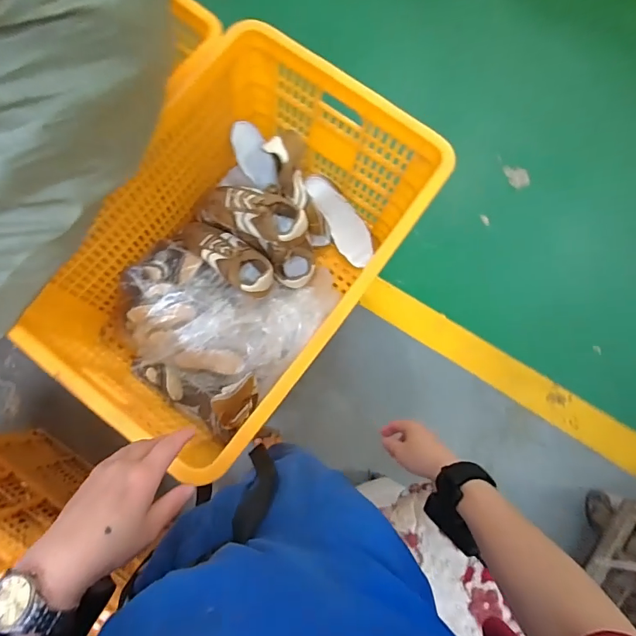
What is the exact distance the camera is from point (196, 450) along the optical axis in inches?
24.94

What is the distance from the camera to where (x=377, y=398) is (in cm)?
129.3

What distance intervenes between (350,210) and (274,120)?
242 millimetres

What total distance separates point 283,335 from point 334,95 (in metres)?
0.454

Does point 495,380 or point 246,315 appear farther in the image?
point 495,380

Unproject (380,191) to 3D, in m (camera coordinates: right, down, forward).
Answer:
(0.116, -0.250, 0.842)

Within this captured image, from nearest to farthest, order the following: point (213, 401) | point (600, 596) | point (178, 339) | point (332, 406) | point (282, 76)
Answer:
point (600, 596), point (213, 401), point (282, 76), point (178, 339), point (332, 406)

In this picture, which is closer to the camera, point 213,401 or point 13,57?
point 13,57

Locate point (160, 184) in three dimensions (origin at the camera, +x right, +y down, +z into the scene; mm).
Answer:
(-288, -242, 738)

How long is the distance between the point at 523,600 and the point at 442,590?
30.4 centimetres

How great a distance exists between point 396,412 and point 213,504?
38.00 inches

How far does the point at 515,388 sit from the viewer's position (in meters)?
1.390

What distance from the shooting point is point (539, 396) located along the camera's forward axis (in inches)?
53.95

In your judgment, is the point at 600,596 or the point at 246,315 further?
the point at 246,315

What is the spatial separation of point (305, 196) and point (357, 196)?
116mm

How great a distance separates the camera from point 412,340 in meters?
1.304

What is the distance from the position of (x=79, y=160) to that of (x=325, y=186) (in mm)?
519

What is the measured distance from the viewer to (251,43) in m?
0.684

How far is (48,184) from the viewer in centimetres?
45.4

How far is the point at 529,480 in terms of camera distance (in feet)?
4.354

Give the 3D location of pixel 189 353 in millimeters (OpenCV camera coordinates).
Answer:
(-256, 66, 825)

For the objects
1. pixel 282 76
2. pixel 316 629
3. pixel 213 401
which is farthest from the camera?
pixel 282 76

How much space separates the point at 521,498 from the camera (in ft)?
4.322
